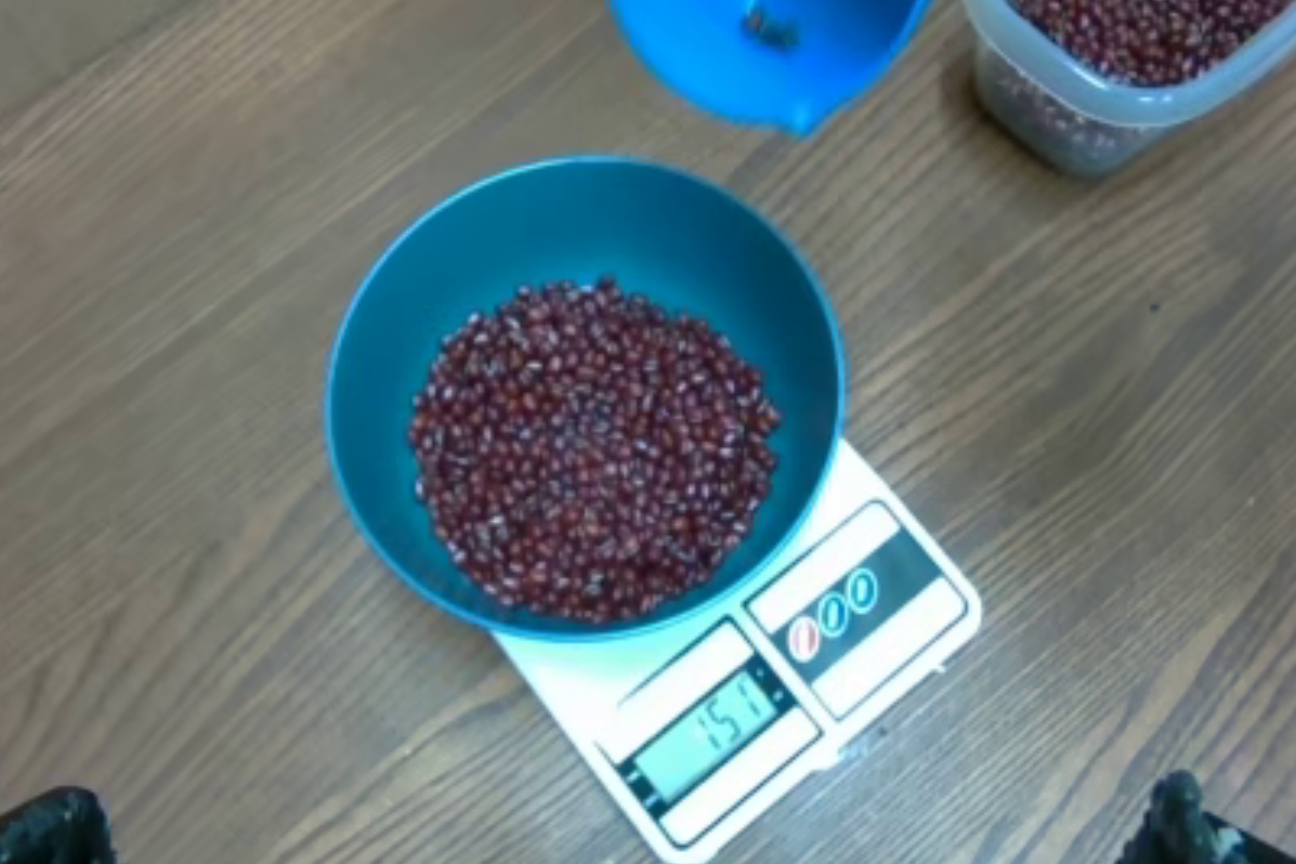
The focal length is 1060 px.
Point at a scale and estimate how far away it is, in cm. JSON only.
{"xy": [712, 706], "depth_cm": 38.8}
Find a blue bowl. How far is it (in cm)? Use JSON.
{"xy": [583, 219], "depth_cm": 38.9}
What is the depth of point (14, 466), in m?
0.458
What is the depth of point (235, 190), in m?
0.497
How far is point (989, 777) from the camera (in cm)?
39.0
